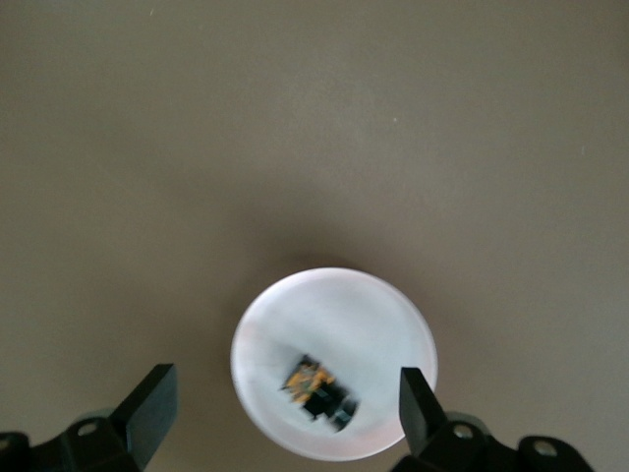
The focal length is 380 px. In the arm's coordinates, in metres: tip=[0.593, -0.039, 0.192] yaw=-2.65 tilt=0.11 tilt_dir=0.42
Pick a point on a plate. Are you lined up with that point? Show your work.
Plate: at (344, 304)
Where the gripper would land: (324, 281)
Gap right in the image ≈ 0.018 m
Gap up in the image ≈ -0.022 m
Image right, in the arm's axes = (cos(yaw), sin(yaw)) = (cos(-2.65), sin(-2.65)) = (-0.882, -0.472)
Image up, in the arm's axes = (-sin(yaw), cos(yaw)) = (0.472, -0.882)
Move = gap right × image right + gap up × image up = 0.018 × (-0.882, -0.472) + (-0.022) × (0.472, -0.882) = (-0.026, 0.011) m
New position = tip + move = (0.593, -0.039) + (-0.026, 0.011) = (0.567, -0.028) m
Distance to move = √((-0.026)² + 0.011²) = 0.028 m
Lined up (within 0.02 m)? 0.028 ≥ 0.02, so no
